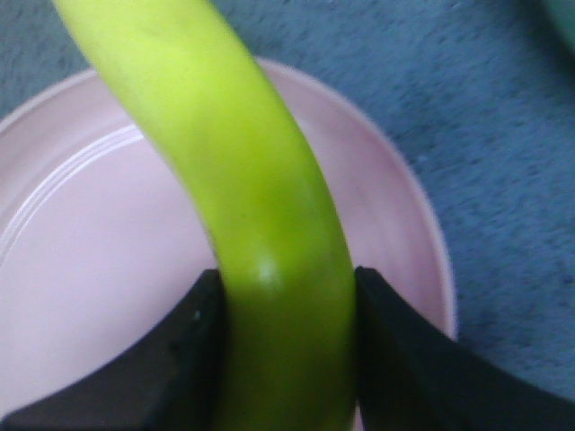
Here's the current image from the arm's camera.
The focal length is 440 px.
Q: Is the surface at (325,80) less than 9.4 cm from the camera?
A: No
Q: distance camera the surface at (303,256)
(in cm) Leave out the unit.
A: 9.5
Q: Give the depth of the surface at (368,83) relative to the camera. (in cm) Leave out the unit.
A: 20.2
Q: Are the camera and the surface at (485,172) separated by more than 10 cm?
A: Yes
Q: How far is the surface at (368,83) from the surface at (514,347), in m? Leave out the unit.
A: 0.124
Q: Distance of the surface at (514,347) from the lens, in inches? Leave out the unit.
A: 6.8
